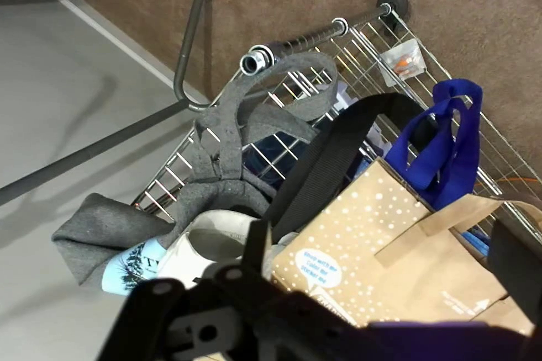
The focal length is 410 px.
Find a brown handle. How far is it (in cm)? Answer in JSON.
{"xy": [454, 214], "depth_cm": 36.5}
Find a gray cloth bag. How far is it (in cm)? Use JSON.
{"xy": [112, 229], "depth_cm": 52.7}
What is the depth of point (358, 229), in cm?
40.6
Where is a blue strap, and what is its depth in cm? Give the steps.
Pixel: (468, 143)
Edges: (415, 117), (478, 164)
Span in pixels = √((478 - 415)² + (164 - 117)²) = 79 px
Real span ≈ 8.9 cm
Depth = focal length · real span / span in pixels = 410 · 8.9 / 79 = 46.2 cm
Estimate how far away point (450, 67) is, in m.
1.284
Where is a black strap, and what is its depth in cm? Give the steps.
Pixel: (333, 154)
Edges: (313, 139), (345, 172)
Span in pixels = √((345 - 313)² + (172 - 139)²) = 46 px
Real span ≈ 4.7 cm
Depth = focal length · real span / span in pixels = 410 · 4.7 / 46 = 41.9 cm
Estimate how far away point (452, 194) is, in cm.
40.2
